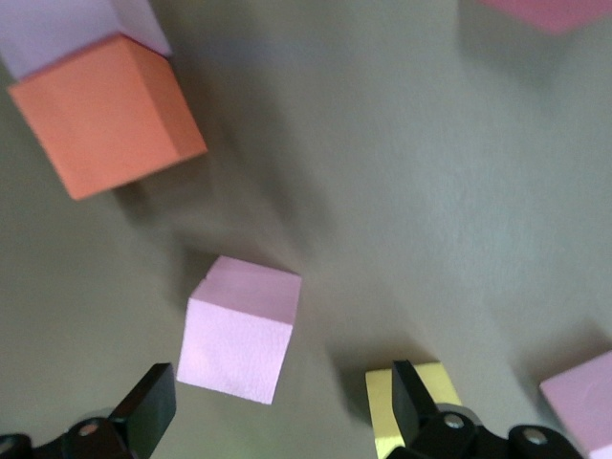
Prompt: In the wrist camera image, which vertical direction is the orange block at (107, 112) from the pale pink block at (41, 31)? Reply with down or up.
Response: down

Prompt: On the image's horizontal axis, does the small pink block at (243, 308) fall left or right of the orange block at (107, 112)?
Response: right

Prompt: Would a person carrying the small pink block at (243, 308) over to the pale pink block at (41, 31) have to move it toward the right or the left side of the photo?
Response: left

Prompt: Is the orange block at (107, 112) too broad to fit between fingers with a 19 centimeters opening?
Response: no

